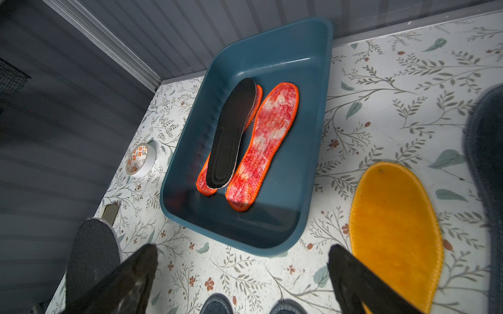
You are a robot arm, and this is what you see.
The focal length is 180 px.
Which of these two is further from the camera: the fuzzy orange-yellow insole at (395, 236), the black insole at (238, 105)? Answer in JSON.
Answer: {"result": "black insole"}
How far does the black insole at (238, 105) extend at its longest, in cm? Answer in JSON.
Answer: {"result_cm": 23.1}
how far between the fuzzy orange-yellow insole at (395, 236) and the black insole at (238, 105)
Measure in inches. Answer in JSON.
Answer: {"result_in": 12.1}
